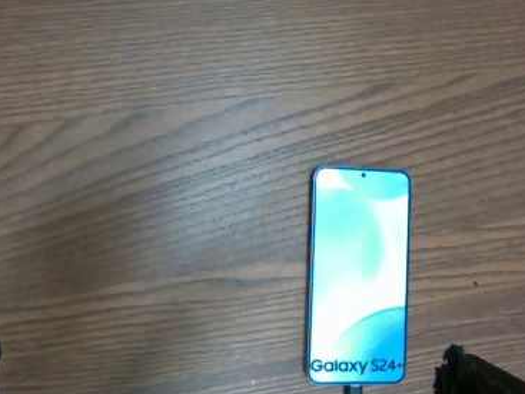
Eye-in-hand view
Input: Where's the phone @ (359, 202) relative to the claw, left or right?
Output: right
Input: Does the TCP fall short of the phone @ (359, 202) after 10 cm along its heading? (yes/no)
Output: Yes.
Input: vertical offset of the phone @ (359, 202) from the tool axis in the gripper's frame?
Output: Down: 7.3 cm.
